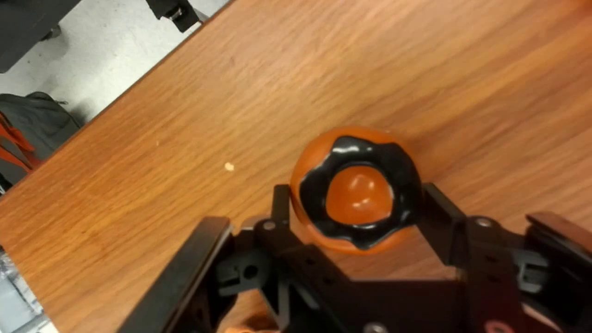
Q: Which object lies further away from the lens, the spot at (x=310, y=147) or the spot at (x=108, y=225)?
(A) the spot at (x=108, y=225) (B) the spot at (x=310, y=147)
A: A
Q: Of the two, the spot at (x=517, y=130) and the spot at (x=387, y=274), which is closest to the camera?
(A) the spot at (x=387, y=274) (B) the spot at (x=517, y=130)
A: B
Q: Range to the spot at (x=241, y=75)?
(A) 194 millimetres (B) 335 millimetres
A: A
Q: The spot at (x=241, y=75) from the spot at (x=387, y=274), distance?
(A) 145 millimetres (B) 203 millimetres
A: A
Q: What's the distance from my viewpoint to the spot at (x=148, y=304)?
(A) 56 millimetres (B) 86 millimetres
A: B
Q: Give the 3D distance separating the spot at (x=517, y=130) and the spot at (x=148, y=304).
(A) 88 millimetres (B) 180 millimetres
A: B
